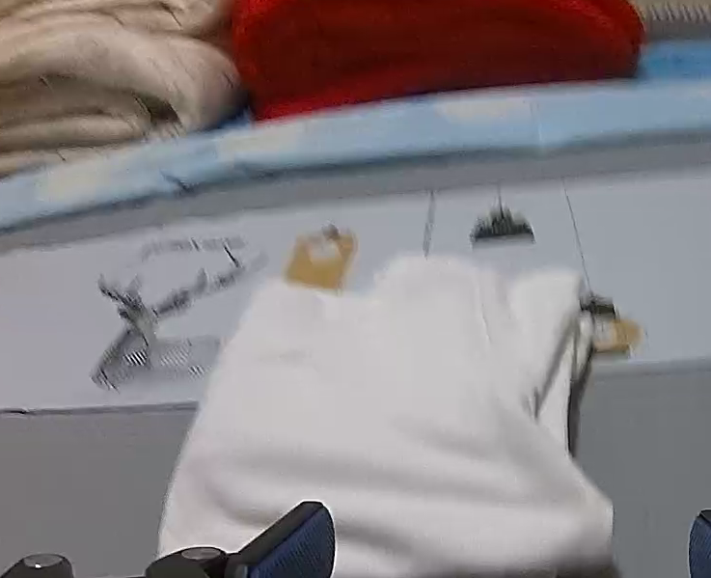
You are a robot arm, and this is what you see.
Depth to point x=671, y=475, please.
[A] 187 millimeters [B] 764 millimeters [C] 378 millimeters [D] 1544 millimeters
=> [C] 378 millimeters
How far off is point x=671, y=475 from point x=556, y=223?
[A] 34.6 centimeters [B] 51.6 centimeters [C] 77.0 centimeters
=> [A] 34.6 centimeters
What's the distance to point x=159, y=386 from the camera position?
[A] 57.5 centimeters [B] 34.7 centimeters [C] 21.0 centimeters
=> [A] 57.5 centimeters
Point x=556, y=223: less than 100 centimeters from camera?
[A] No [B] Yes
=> [B] Yes
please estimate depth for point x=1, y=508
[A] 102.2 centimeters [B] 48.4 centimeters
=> [B] 48.4 centimeters
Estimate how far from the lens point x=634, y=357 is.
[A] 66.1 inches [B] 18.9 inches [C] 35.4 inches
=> [B] 18.9 inches
